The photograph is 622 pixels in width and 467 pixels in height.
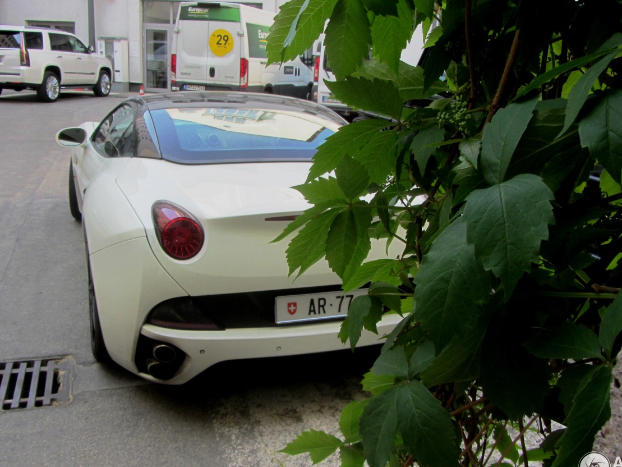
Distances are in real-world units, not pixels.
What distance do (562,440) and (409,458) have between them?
0.45 metres

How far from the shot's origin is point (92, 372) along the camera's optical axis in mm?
3515

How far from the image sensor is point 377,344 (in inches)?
136

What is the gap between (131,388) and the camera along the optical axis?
133 inches

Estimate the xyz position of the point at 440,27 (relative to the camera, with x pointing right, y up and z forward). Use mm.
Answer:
(207, 329, 1008)

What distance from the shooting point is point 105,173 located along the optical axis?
12.5ft

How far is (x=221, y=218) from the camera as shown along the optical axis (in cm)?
288

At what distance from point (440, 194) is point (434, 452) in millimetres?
385

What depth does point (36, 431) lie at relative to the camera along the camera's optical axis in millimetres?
2968

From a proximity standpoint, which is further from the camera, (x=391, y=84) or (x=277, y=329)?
(x=277, y=329)

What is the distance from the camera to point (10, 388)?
3.36m

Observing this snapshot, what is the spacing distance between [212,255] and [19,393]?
138cm

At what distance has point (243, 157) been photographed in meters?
3.73

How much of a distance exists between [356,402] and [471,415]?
10.6 inches

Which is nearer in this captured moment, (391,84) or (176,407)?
(391,84)

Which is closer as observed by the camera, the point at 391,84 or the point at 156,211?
the point at 391,84

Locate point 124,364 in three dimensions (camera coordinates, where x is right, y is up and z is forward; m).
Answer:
(-0.93, -0.65, 3.14)

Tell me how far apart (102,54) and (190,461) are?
23.0 metres

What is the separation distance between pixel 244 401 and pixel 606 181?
2640 mm

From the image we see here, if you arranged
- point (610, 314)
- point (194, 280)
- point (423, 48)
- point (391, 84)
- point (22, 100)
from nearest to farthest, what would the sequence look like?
1. point (610, 314)
2. point (391, 84)
3. point (423, 48)
4. point (194, 280)
5. point (22, 100)

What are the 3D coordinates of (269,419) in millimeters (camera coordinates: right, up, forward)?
(-206, -923, 3140)

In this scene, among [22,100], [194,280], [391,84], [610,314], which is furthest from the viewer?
[22,100]

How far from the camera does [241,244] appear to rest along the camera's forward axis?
289 centimetres
